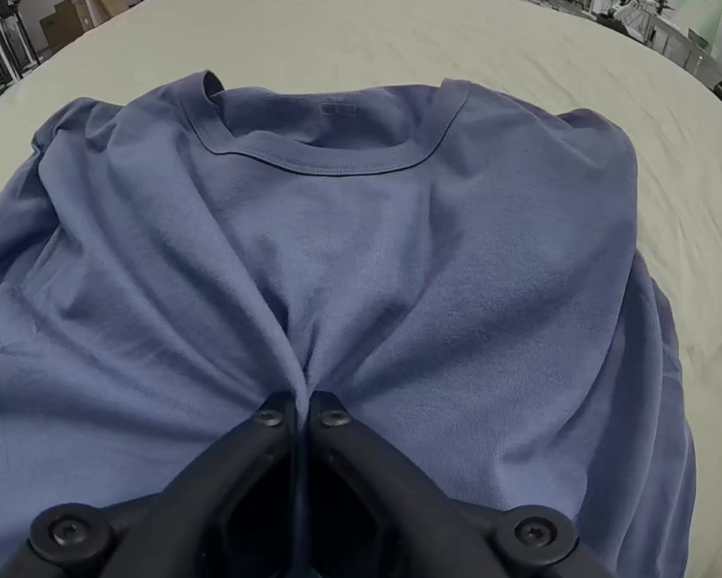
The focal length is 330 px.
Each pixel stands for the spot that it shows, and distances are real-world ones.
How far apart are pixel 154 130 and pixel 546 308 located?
0.839 ft

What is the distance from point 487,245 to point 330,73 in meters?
0.193

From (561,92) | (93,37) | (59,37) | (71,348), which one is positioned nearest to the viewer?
(71,348)

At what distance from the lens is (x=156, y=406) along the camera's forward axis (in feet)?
0.454

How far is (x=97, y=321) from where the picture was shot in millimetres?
144

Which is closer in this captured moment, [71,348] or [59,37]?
[71,348]

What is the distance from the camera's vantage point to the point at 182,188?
0.161 meters

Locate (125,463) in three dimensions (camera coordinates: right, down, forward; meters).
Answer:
(-0.119, 0.098, 0.130)

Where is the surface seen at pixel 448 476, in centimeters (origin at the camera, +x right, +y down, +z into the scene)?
(4.4, 8.8, 13.9)

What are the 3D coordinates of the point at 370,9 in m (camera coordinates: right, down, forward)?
(0.033, -0.406, 0.369)

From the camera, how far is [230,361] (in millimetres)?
151

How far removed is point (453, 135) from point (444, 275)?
104 millimetres

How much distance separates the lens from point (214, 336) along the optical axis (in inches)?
5.99

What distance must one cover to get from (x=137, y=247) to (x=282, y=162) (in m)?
0.101

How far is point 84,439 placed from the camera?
0.422ft

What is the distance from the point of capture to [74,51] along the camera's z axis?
1.064 ft

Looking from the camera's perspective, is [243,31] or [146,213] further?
[243,31]

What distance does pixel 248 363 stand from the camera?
150mm

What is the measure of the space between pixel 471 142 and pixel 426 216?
6.8cm

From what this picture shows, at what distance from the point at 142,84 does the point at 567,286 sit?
39.3 cm

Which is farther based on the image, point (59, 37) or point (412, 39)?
point (59, 37)

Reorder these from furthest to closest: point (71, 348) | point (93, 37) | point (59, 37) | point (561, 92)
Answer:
1. point (59, 37)
2. point (93, 37)
3. point (561, 92)
4. point (71, 348)

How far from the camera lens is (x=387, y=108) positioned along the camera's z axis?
17.8 centimetres
